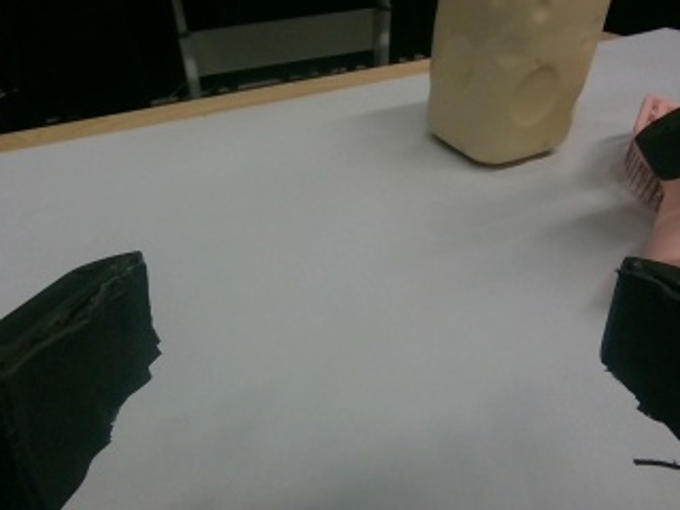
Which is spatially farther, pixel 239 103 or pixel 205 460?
pixel 239 103

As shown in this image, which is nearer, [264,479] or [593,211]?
[264,479]

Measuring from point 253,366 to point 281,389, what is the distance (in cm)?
1.7

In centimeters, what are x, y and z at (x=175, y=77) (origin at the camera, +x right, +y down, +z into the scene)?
(-57.8, -62.2, 160.5)

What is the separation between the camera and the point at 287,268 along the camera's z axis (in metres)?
0.240

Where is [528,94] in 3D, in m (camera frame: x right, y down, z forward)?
(0.115, -0.098, 0.284)

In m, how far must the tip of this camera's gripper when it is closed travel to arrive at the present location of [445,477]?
0.084

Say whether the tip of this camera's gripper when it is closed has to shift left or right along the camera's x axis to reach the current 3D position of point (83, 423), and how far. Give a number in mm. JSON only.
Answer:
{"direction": "left", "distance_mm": 47}

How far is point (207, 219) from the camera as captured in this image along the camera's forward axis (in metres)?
0.277

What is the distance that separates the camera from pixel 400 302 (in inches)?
8.66

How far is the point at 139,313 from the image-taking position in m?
0.084

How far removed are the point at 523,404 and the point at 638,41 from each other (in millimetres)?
560

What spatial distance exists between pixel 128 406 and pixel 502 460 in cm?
14.0

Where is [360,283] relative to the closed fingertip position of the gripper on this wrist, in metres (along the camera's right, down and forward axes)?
(0.002, 0.007, 0.117)

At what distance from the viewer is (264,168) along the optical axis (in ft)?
1.063

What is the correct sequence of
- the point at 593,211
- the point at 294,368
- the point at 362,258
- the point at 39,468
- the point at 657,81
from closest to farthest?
the point at 39,468 < the point at 294,368 < the point at 362,258 < the point at 593,211 < the point at 657,81

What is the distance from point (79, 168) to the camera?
32.8cm

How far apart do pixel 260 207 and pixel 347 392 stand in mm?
143

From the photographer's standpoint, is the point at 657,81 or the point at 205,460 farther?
the point at 657,81

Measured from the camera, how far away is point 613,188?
11.74 inches

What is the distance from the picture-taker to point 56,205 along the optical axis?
11.50 inches

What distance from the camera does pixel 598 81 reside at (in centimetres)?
44.9

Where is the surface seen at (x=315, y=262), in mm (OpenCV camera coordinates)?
(-13, 4, 244)

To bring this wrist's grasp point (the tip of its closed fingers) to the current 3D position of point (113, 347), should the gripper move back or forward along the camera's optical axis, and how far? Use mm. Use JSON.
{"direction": "back", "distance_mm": 38}

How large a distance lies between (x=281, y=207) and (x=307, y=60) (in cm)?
163.3

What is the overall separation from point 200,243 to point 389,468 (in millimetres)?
160

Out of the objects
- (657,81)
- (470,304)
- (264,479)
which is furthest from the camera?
(657,81)
